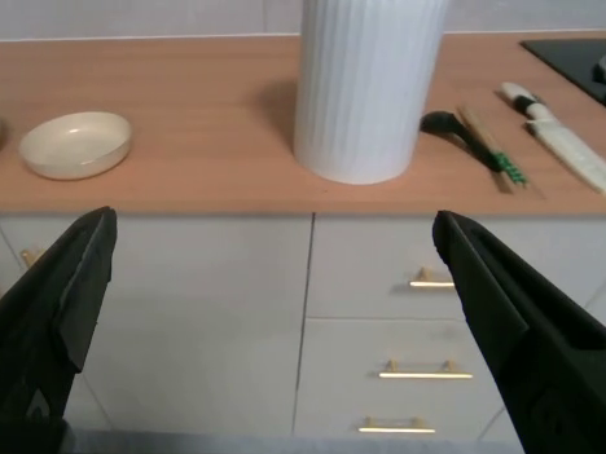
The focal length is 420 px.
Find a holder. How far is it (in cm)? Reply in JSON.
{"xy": [369, 84], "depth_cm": 38.3}
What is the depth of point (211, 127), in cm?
56.8
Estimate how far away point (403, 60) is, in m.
0.370
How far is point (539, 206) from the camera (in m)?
0.440
